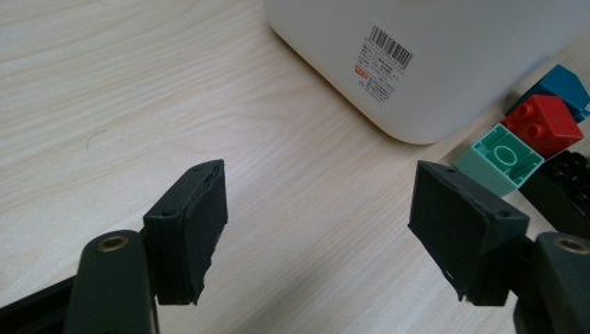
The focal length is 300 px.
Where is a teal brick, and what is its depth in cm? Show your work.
Position in the image: (498, 162)
Endpoints: (477, 141), (520, 182)
Apparent size = sqrt((520 - 477)**2 + (182 - 141)**2) = 59 px
Actual size ~ 3.1 cm
Distance from the camera = focal length * actual size / apparent size = 300 * 3.1 / 59 = 15.8 cm
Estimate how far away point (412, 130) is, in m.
0.168
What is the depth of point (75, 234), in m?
0.141
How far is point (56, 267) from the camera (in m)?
0.133
